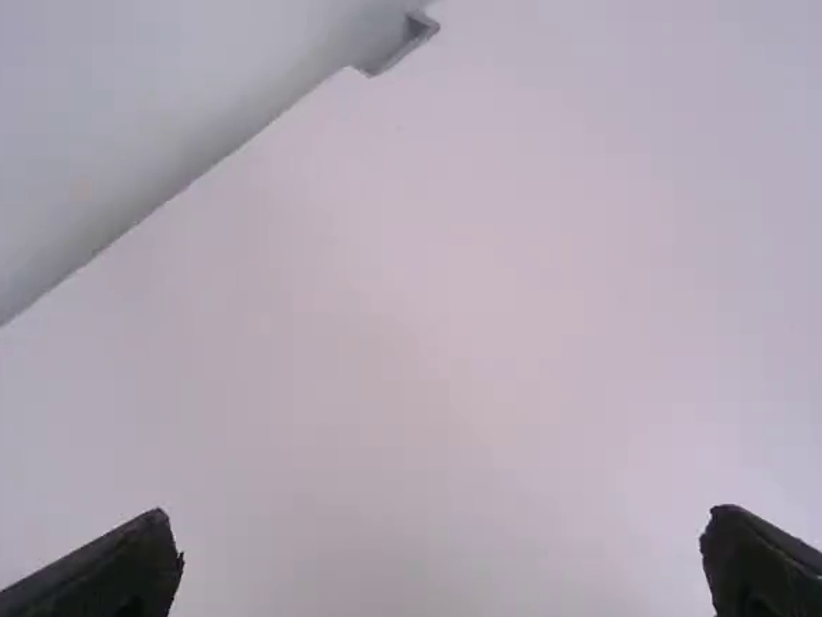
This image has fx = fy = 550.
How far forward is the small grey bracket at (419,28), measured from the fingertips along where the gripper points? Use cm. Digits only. 39.0
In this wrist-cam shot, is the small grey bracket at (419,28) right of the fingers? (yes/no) No
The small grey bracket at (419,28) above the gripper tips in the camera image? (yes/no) Yes
